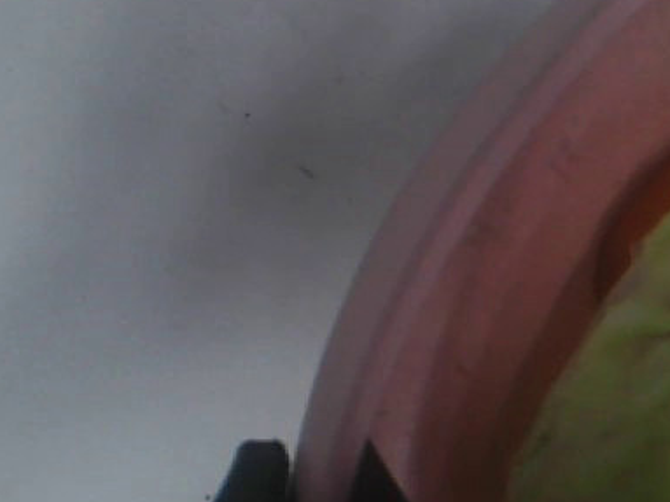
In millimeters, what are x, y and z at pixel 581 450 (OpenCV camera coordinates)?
(32, 26, 114)

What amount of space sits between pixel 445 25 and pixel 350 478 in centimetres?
16.8

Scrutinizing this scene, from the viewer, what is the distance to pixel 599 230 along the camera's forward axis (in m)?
0.111

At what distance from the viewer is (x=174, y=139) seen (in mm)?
223

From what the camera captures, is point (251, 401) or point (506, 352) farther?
point (251, 401)

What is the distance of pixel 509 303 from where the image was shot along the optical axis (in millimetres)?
111

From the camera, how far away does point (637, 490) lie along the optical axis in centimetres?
11.4

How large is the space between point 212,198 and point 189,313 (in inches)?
1.27

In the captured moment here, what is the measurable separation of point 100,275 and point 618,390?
14.8 centimetres

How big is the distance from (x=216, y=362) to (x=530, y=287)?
0.475 ft

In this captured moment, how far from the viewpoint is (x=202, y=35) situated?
22.0cm

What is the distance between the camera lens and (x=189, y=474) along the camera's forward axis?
246 millimetres

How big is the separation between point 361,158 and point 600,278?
136mm

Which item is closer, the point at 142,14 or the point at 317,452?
the point at 317,452

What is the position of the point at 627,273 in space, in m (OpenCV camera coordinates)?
(0.036, 0.003, 0.110)

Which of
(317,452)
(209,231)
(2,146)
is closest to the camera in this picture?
(317,452)

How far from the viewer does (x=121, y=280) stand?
0.227m

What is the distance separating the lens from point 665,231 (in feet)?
0.359

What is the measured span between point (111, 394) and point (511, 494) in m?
0.143

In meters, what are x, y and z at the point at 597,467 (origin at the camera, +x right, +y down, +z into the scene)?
(0.034, 0.028, 0.114)

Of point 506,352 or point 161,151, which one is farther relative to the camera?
point 161,151

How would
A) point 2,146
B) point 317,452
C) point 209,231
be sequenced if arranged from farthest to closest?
1. point 209,231
2. point 2,146
3. point 317,452

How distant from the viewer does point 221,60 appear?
0.223 m
